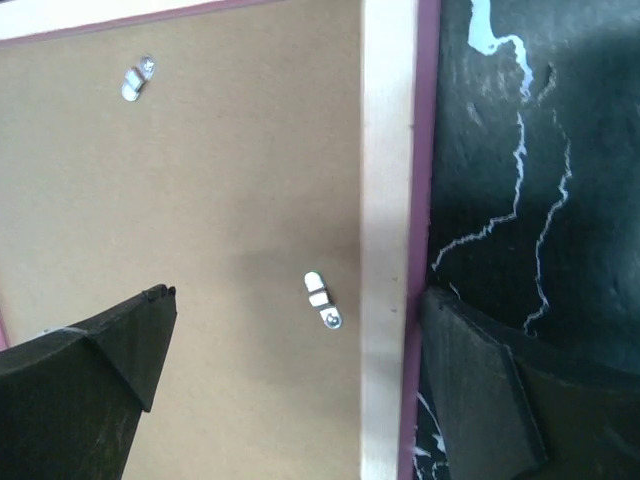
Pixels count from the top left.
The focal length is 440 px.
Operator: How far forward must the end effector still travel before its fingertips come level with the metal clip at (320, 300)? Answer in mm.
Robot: 13 mm.
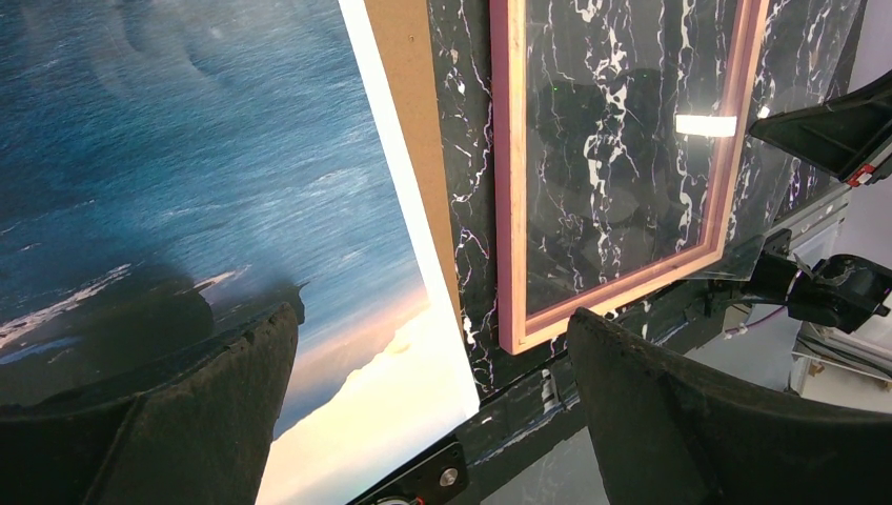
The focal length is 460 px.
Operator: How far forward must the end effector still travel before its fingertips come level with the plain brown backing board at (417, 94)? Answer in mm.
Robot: 195 mm.
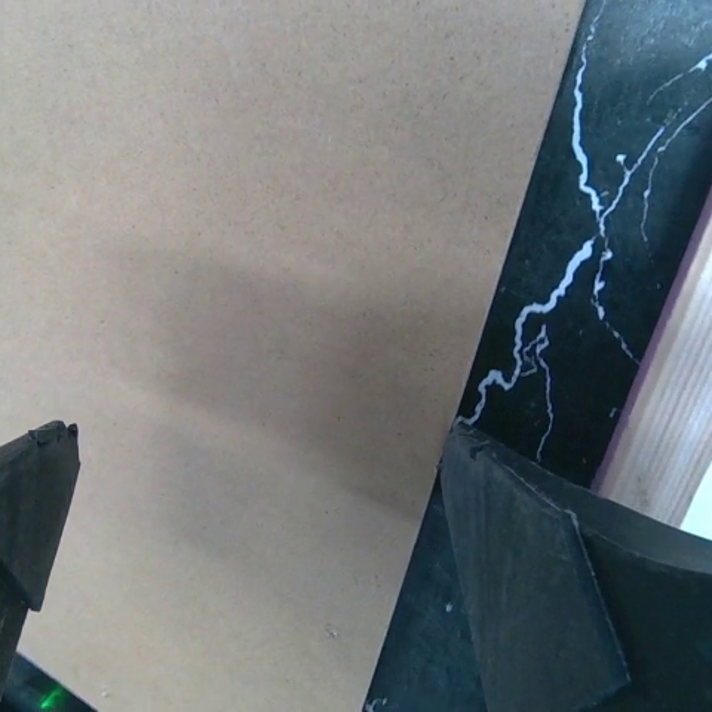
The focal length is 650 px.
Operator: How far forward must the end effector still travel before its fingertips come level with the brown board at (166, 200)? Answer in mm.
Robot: 62 mm.
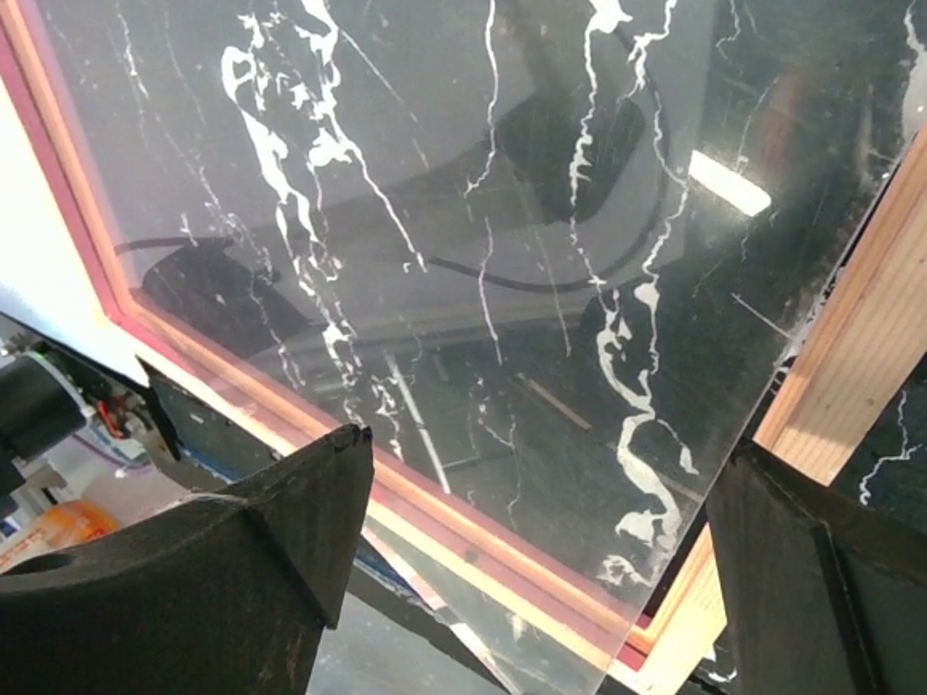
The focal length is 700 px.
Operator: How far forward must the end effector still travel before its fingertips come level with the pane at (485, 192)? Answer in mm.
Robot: 76 mm.
